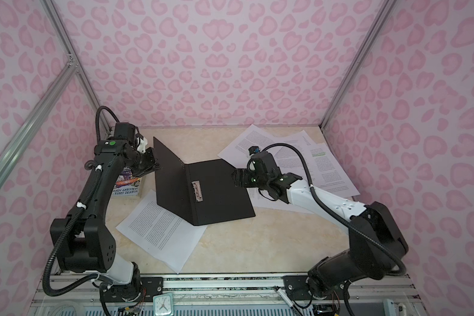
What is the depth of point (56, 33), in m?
0.848
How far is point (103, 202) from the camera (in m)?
0.483
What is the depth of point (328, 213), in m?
0.461
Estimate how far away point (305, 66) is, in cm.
101.1
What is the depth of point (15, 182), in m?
0.683
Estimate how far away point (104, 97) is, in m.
1.118
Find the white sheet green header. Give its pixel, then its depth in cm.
(332, 176), 103.0 cm
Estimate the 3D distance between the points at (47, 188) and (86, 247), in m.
0.531
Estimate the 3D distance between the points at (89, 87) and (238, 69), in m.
0.689
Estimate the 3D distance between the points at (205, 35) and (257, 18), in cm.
21.0
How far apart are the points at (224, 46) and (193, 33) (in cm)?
13.9
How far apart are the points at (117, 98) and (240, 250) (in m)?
0.885
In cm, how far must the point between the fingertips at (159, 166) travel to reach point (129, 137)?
19.5
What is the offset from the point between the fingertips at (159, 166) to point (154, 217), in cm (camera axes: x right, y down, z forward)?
-3.7, 21.0, 7.8
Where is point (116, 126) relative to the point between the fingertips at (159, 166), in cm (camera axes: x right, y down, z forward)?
-9.4, -13.3, -17.1
